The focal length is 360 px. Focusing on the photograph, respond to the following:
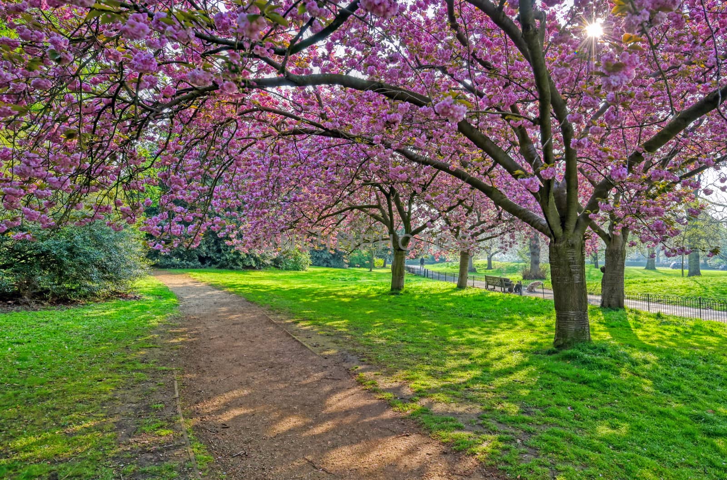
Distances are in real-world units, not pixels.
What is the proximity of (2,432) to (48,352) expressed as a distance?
11.0 feet

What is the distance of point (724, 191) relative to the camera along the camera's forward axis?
862 centimetres

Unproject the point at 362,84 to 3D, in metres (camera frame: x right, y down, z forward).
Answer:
(-0.01, -2.38, 5.56)

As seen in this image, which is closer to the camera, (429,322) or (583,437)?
(583,437)

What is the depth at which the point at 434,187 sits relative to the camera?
12.6m

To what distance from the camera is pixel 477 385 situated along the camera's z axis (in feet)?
18.3

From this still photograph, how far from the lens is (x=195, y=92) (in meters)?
4.62

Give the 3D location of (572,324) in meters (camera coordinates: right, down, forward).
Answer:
(4.07, 1.65, 7.07)

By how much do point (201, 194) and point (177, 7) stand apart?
17.1 feet

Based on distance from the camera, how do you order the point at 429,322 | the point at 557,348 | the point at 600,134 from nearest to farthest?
the point at 600,134 → the point at 557,348 → the point at 429,322

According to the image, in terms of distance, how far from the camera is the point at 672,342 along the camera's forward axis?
8227 millimetres

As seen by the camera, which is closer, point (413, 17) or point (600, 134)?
point (600, 134)

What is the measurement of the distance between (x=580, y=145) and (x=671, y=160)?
16.2ft

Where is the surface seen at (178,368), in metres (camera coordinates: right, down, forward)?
(-3.12, 2.17, 6.14)

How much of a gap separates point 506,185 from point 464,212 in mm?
2180

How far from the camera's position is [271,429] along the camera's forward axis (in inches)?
163

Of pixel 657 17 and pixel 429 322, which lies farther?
pixel 429 322

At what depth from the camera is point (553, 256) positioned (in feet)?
23.4

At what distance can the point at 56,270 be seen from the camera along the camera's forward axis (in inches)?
433

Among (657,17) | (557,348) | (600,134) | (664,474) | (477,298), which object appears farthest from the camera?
(477,298)

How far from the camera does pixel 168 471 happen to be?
328 centimetres

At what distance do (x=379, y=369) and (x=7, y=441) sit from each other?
4.61m

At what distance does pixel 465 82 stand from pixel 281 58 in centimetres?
357
